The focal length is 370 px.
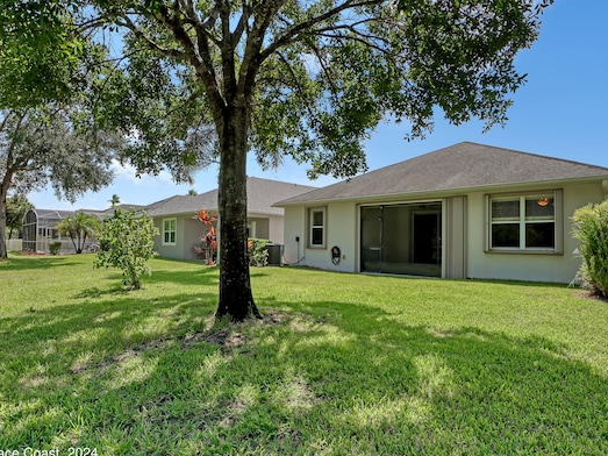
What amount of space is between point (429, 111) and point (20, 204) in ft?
132

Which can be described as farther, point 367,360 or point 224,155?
point 224,155

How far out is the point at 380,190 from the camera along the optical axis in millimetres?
13858

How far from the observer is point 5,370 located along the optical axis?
3.62 m

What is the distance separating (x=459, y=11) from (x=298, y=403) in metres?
5.73

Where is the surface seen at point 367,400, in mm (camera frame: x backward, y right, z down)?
(-2871, 492, 1324)

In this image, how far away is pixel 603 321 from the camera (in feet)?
18.3

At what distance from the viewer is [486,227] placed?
1142 cm

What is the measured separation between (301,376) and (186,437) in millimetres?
1194

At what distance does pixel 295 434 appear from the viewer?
8.11 ft

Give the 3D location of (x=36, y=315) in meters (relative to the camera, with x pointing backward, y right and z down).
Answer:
(-6.02, -4.27, 1.40)

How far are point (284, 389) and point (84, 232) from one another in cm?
3004

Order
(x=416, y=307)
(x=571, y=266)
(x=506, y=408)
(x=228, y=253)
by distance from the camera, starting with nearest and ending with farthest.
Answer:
(x=506, y=408)
(x=228, y=253)
(x=416, y=307)
(x=571, y=266)

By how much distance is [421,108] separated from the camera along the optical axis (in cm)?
666

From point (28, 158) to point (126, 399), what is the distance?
20.2 metres

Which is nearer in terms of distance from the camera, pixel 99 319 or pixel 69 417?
pixel 69 417

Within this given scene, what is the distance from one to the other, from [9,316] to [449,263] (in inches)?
442

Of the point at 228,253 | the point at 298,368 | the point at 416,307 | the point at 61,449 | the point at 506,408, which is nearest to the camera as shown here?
the point at 61,449

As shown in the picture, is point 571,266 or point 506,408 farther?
point 571,266

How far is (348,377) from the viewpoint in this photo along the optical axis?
3.33 m

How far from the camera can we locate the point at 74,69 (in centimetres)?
652

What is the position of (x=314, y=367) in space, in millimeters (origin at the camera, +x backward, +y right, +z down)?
(-3580, 102, 1327)

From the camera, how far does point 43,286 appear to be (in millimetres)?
9443
